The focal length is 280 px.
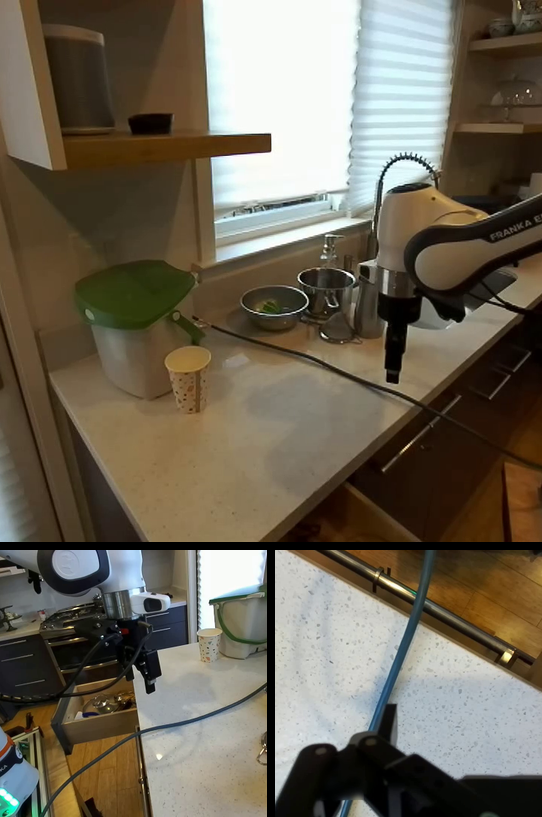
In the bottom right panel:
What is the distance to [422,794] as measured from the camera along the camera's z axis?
0.080 meters

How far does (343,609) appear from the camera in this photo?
25.5 centimetres

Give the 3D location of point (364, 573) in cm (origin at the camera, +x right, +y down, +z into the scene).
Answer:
(-5.4, -13.6, 34.6)

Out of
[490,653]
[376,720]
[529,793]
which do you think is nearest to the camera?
[529,793]

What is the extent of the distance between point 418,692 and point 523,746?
0.124m

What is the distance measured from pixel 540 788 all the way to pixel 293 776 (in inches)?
3.24

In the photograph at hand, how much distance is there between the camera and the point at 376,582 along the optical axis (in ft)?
1.138

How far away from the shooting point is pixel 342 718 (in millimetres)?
288

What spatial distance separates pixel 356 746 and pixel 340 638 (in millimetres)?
170

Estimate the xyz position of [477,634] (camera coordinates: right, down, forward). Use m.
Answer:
(0.081, -0.058, 0.320)

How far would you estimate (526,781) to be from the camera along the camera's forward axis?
92 millimetres

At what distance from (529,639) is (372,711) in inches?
41.00

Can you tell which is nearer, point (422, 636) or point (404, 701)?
point (422, 636)

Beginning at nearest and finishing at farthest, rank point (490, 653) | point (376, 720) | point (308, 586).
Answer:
point (308, 586), point (376, 720), point (490, 653)

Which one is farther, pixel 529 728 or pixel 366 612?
pixel 529 728

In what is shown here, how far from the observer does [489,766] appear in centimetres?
29.3

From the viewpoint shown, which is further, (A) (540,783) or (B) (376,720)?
(B) (376,720)

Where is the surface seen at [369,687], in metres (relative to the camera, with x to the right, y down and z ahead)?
(-0.039, 0.004, 0.276)

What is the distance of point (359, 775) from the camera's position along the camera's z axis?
0.375ft

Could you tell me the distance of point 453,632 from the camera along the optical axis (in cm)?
32.7

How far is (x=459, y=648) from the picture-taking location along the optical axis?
0.845 ft

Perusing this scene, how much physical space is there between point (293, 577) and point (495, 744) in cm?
25.1

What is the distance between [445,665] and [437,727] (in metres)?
0.067
